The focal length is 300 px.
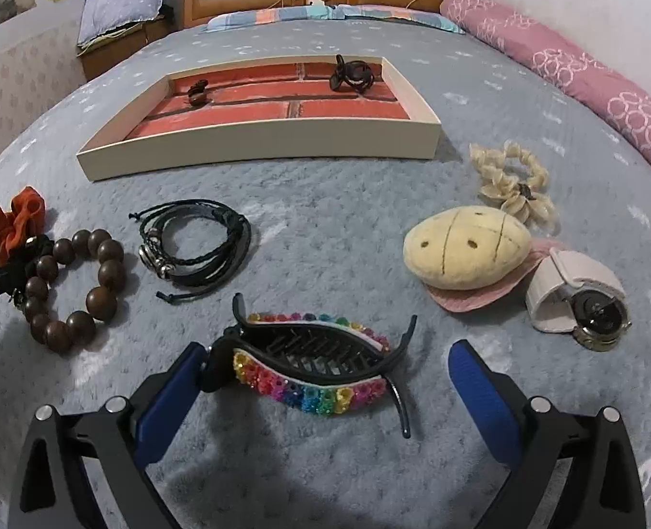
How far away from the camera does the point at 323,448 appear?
0.322 ft

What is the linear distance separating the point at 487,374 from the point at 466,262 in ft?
0.154

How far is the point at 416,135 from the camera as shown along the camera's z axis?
0.675 feet

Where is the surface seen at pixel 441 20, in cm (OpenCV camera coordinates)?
(57.7, -120.1, 100.9)

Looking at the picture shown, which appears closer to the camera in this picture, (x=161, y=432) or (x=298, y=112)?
(x=161, y=432)

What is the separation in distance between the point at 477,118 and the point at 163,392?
37.0 cm

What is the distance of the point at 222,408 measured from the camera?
107 millimetres

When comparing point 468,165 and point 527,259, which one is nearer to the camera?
point 527,259

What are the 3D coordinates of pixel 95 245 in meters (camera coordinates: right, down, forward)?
(-0.153, -0.011, 0.154)

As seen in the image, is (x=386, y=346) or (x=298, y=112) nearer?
(x=386, y=346)

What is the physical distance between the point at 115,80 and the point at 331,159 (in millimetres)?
803

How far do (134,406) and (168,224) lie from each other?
0.473ft

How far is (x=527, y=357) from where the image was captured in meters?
0.114

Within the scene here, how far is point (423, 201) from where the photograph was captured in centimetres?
19.1

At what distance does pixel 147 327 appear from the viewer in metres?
0.132

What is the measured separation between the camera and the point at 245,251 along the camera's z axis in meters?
0.161

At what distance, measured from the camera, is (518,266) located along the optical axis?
0.388 feet
